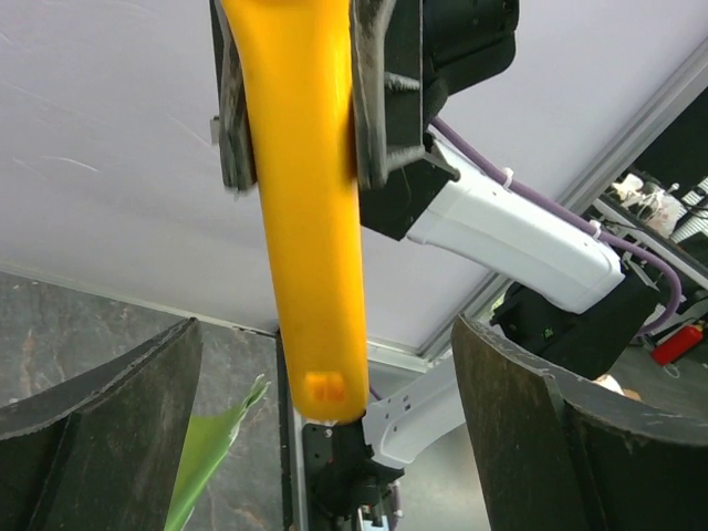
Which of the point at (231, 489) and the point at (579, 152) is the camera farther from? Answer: The point at (579, 152).
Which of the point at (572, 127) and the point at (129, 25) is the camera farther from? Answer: The point at (572, 127).
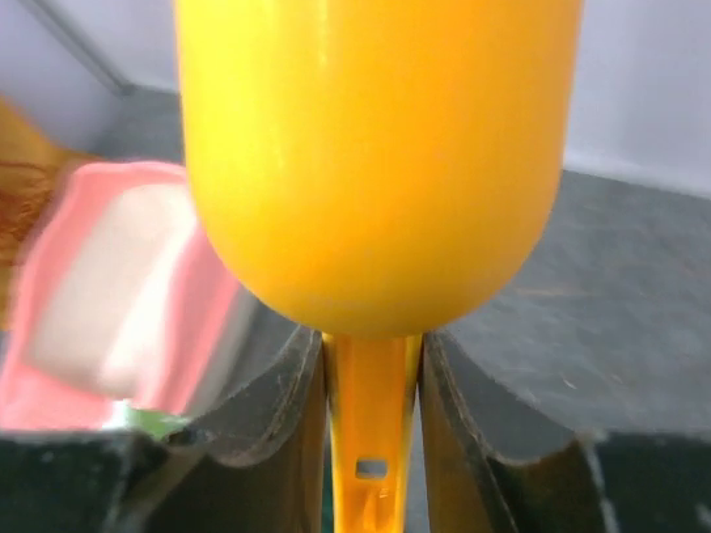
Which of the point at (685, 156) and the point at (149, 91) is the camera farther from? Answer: The point at (149, 91).
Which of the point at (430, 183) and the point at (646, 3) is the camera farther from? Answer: The point at (646, 3).
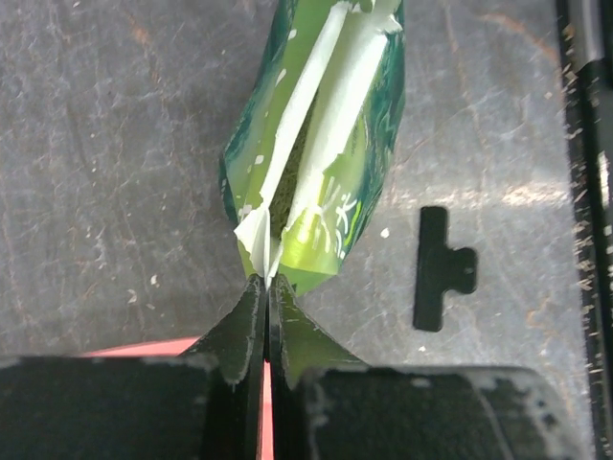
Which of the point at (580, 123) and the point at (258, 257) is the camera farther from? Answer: The point at (580, 123).
